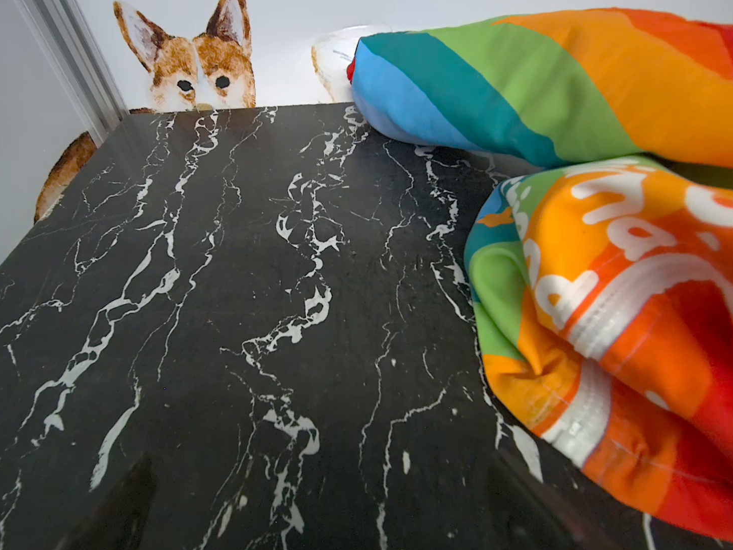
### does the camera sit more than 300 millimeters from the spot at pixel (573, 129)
no

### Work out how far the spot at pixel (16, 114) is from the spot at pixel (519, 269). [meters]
roughly 0.453 meters

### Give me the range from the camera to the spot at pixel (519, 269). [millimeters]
roughly 185 millimeters

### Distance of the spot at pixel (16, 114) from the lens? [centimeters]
roughly 28.8 centimeters

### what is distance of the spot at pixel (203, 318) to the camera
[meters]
roughly 0.197 meters

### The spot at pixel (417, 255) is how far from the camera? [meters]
roughly 0.234 meters

